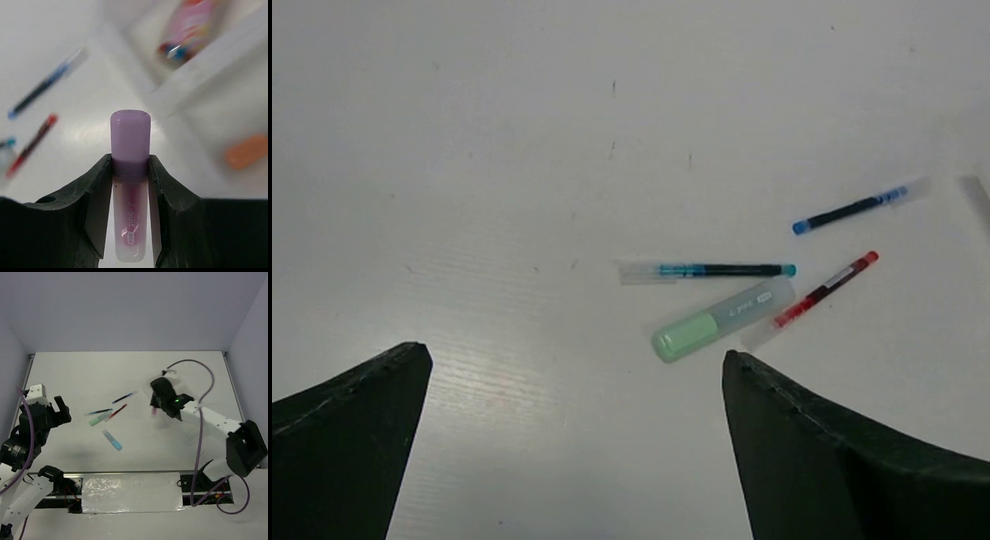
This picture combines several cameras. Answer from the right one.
How far forward of the tool tip is the green stick at 721,322, along the tool axis? No need to be exact.
16 centimeters.

How much lateral travel brings the tool tip in line with the green stick at 721,322? No need to be exact.
Right by 10 centimeters.

